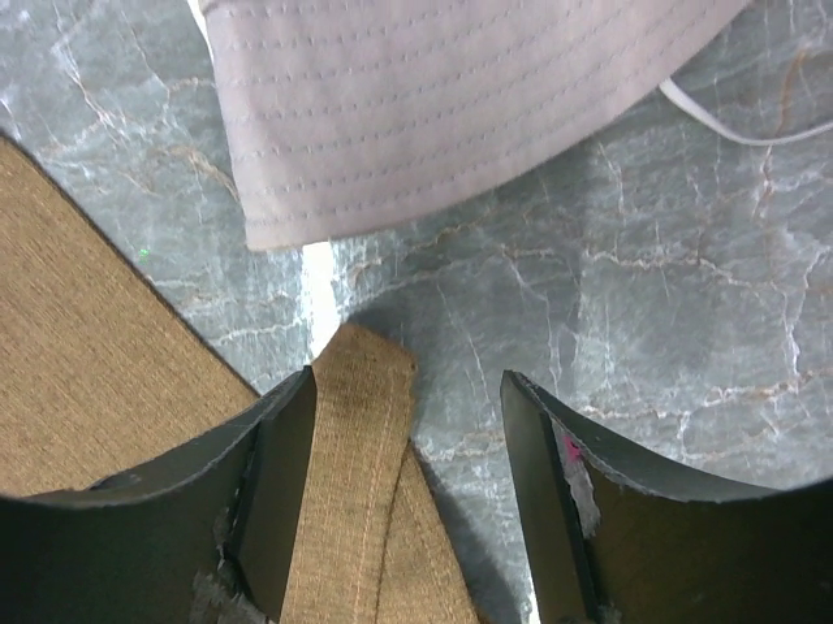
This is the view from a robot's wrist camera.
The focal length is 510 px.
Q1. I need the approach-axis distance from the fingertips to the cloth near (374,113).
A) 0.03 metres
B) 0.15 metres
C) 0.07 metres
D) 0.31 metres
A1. A

